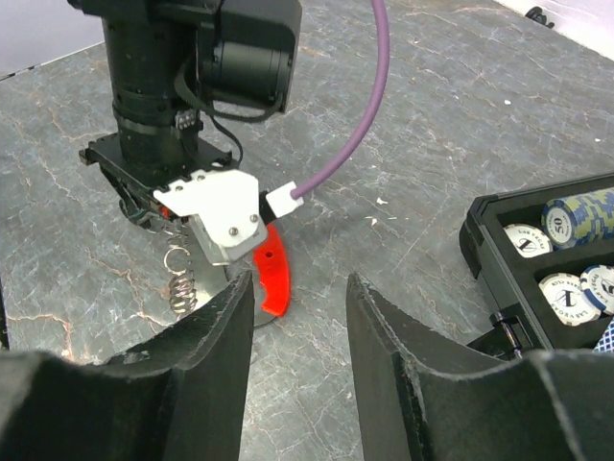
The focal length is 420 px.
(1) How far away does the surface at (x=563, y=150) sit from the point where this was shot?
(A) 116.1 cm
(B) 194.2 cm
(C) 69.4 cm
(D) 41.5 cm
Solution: (D)
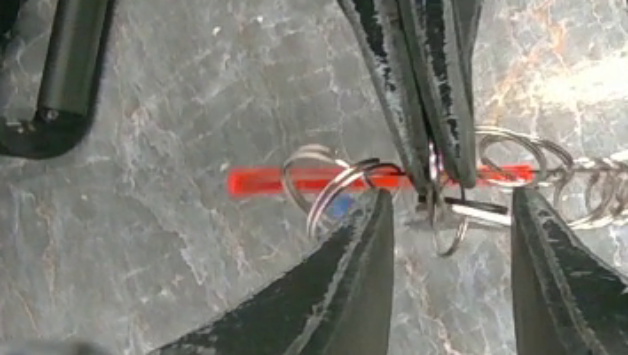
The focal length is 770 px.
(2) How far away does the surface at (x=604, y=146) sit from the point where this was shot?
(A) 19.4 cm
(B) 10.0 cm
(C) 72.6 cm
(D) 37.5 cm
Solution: (D)
